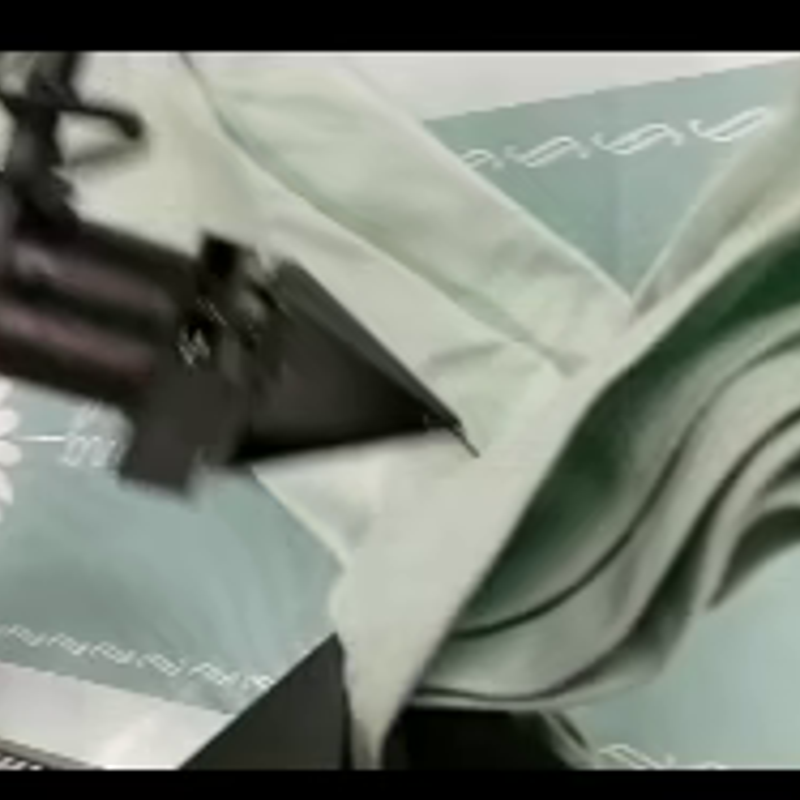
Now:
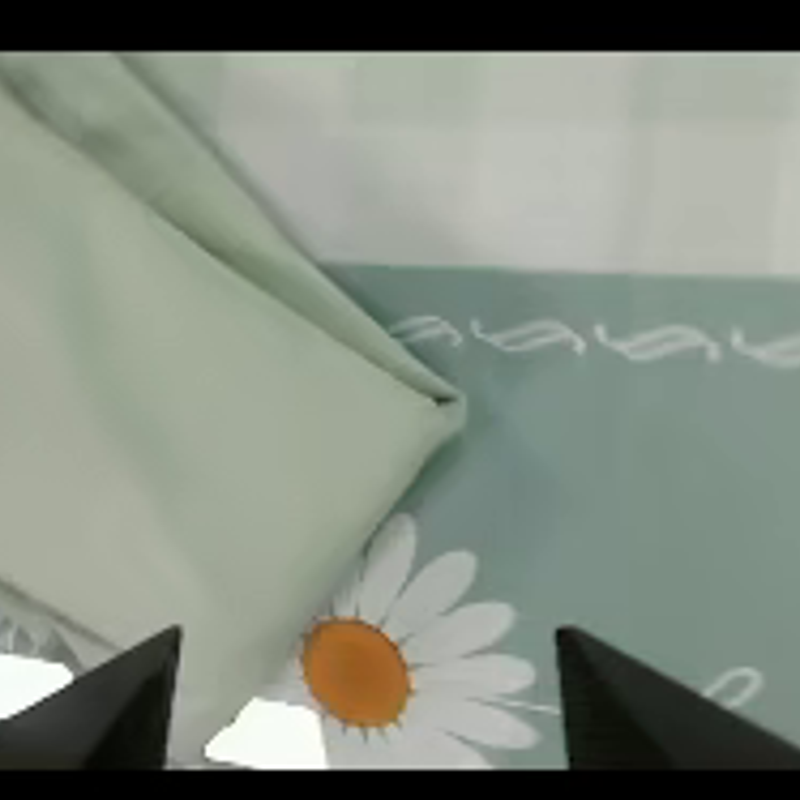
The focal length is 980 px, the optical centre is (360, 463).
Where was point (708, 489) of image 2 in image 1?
[679, 244]
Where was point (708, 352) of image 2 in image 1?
[675, 137]
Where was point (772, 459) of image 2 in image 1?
[725, 210]
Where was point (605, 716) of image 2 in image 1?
on the gripper
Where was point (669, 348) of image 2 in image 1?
[647, 139]
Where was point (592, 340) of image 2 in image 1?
[591, 144]
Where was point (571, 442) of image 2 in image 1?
[576, 226]
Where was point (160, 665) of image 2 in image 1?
on the gripper
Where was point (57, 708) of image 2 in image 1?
on the gripper
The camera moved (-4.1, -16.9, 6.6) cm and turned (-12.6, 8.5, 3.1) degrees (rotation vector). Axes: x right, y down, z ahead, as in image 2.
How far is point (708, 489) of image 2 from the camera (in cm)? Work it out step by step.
In image 1: (679, 244)
Lens distortion: small
Corrected for the turn = (679, 244) rotated by (12.6, -8.5, -3.1) degrees = (524, 1)
Shift in y = 1 - 489 = -488 px
Pixels from centre = 1 - 463 = -462 px
Depth = (focal length × move down - pixels from centre × move ahead) / shift = (980 × (-16.9) - (-462) × 6.6) / (-488) = (-16562 - (-3049.2)) / (-488) = -13512.8 / (-488) = 27.7 cm
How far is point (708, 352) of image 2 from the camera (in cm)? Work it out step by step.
In image 1: (675, 137)
Lens distortion: small
Corrected for the turn = (675, 137) rotated by (12.6, -8.5, -3.1) degrees = (520, -123)
Shift in y = -123 - 352 = -475 px
Pixels from centre = -123 - 463 = -586 px
Depth = (focal length × move down - pixels from centre × move ahead) / shift = (980 × (-16.9) - (-586) × 6.6) / (-475) = (-16562 - (-3867.6)) / (-475) = -12694.4 / (-475) = 26.7 cm
